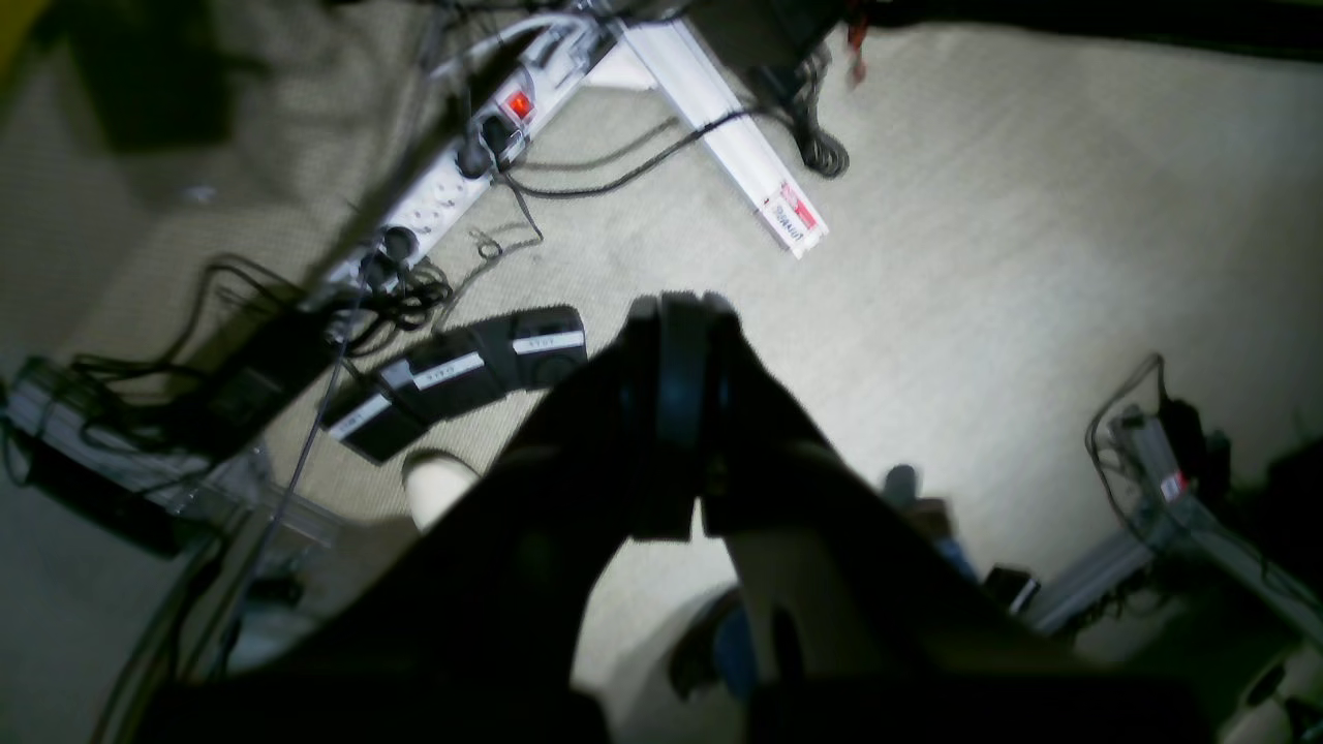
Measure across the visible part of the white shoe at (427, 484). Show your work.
True size ≈ 9.0 cm
Endpoints: (407, 504), (454, 458)
Size in pixels = √((454 - 407)² + (504 - 458)²) = 66 px
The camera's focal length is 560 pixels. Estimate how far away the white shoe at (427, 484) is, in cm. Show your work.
Distance = focal length · true size / size in pixels = 560 · 9.0 / 66 = 76.4 cm
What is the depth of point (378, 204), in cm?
68.7
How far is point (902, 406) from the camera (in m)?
1.023
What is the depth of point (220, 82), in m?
0.601
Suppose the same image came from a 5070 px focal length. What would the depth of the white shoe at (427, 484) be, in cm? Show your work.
Distance = focal length · true size / size in pixels = 5070 · 9.0 / 66 = 691.4 cm
